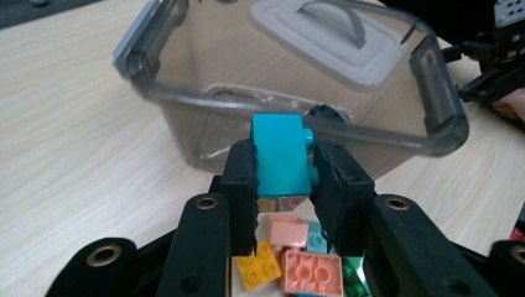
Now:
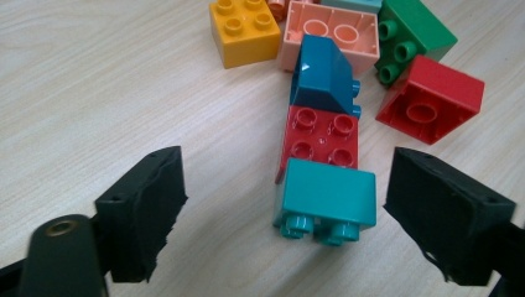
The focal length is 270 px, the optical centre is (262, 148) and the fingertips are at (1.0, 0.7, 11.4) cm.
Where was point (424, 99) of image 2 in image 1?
out of view
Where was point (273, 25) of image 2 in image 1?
[276, 270]
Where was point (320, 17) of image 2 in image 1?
[306, 262]
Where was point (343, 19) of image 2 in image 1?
[320, 262]
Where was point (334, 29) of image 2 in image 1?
[315, 270]
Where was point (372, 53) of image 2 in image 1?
[338, 294]
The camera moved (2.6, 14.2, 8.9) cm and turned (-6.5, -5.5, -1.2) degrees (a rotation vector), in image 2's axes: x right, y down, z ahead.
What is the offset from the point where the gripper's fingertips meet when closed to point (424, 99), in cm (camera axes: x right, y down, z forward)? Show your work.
Same point in image 1: out of view, so can't triangulate
Estimated depth ≈ 12.2 cm
Right of the camera = (x − centre x) × depth ÷ focal length = (424 − 262) × 12.2 ÷ 270 = 7.3 cm
Down from the camera = (y − centre y) × depth ÷ focal length = (99 − 148) × 12.2 ÷ 270 = -2.2 cm
Offset = (right, down, depth) − fingertips = (7.3, -2.2, 12.2) − (1.0, 0.7, 11.4) = (6.3, -2.9, 0.8) cm
If I closed now, would that point be between the fingertips? no
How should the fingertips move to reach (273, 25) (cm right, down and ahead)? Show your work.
Same point in image 1: (276, 270)
Lens distortion: small
With the camera's turn undone = (276, 270) rotated by (6.5, 5.5, 1.2) degrees = (299, 236)
Shift in y = 236 − 25 = 211 px
Pixels from centre = 236 − 148 = 88 px
Depth = (focal length × move down − pixels from centre × move ahead) ÷ shift = (270 × 14.2 − 88 × 8.9) ÷ 211 = (3834 − 783.2) ÷ 211 = 3050.8 ÷ 211 = 14.5 cm
Right of the camera = (x − centre x) × depth ÷ focal length = (273 − 262) × 14.5 ÷ 270 = 0.6 cm
Down from the camera = (y − centre y) × depth ÷ focal length = (25 − 148) × 14.5 ÷ 270 = -6.6 cm
Offset = (right, down, depth) − fingertips = (0.6, -6.6, 14.5) − (1.0, 0.7, 11.4) = (-0.4, -7.3, 3.1) cm
If I closed now, would that point be between the fingertips? no
